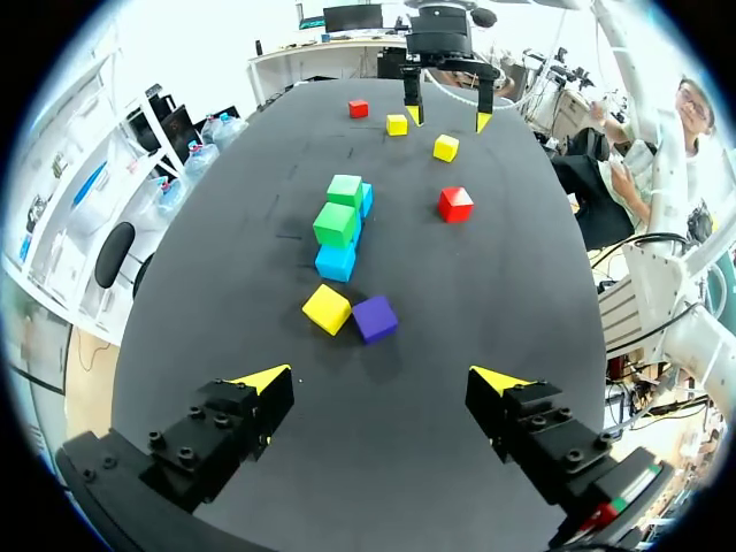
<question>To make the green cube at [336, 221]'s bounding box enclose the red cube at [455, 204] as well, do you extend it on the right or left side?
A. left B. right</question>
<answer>B</answer>
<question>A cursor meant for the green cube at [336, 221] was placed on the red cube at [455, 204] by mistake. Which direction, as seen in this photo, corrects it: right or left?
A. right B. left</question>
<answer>B</answer>
